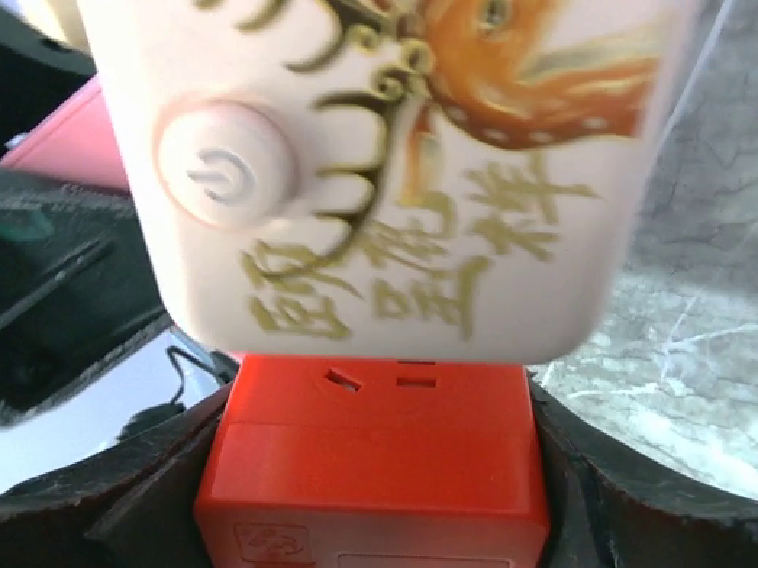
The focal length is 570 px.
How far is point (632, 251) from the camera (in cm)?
19.1
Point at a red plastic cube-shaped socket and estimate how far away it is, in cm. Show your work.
Location: (374, 546)
Edges: (196, 500), (548, 514)
Size in the image = √((548 - 196)² + (514 - 500)²) = 352 px
Actual size ≈ 5.7 cm
Depth = focal length × actual size / size in the image = 570 × 5.7 / 352 = 9.2 cm
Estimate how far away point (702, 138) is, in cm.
15.8
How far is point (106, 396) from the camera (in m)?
0.811
